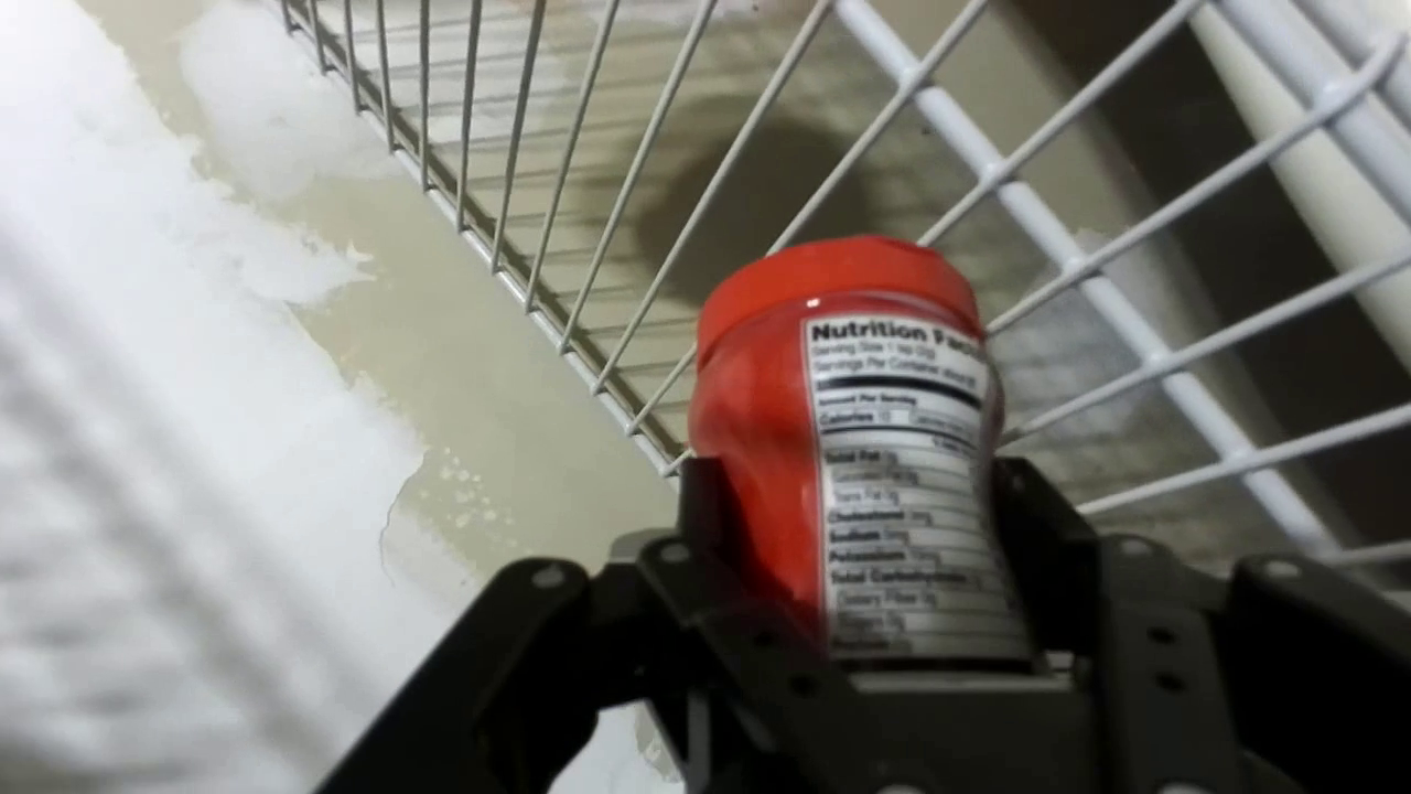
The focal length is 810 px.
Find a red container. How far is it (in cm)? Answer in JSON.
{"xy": [844, 404], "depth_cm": 14.0}
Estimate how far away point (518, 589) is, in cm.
11.2
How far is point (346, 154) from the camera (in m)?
0.41
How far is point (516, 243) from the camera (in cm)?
42.8
